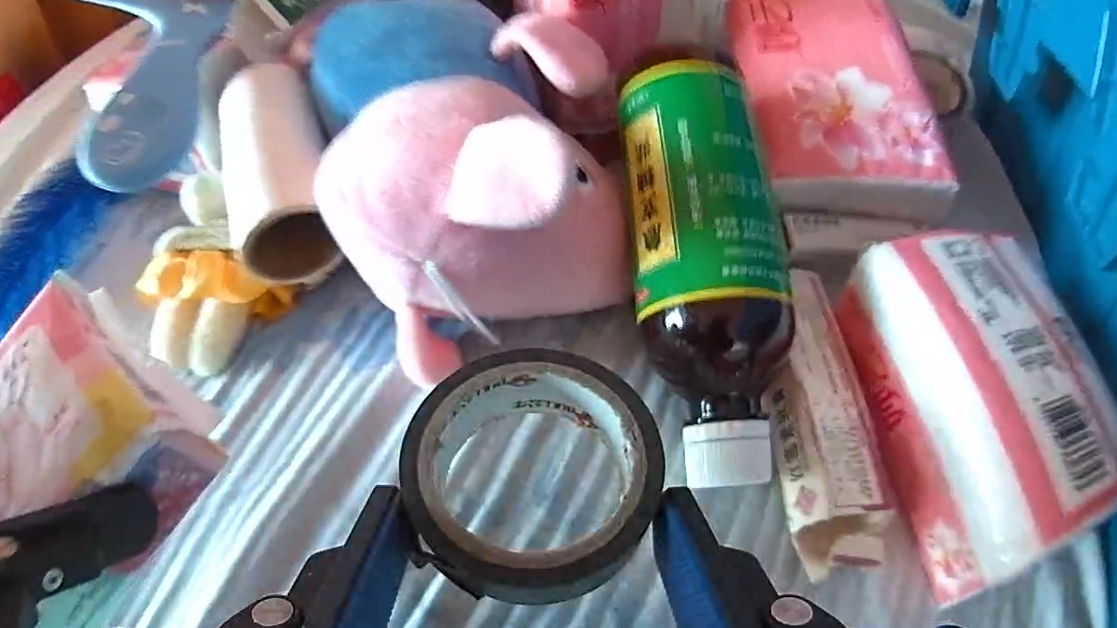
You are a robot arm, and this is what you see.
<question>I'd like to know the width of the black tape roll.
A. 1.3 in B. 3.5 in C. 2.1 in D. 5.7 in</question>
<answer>C. 2.1 in</answer>
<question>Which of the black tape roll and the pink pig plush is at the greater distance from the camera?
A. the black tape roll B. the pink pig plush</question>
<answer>B. the pink pig plush</answer>
